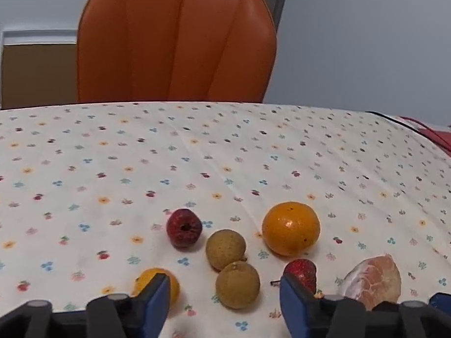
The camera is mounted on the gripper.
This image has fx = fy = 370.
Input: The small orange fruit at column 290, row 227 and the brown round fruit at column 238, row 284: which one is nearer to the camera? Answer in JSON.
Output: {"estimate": "brown round fruit"}
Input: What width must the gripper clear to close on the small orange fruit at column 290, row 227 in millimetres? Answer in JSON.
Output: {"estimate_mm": 41}
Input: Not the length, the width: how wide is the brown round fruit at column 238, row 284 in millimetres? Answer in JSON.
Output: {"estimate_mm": 27}
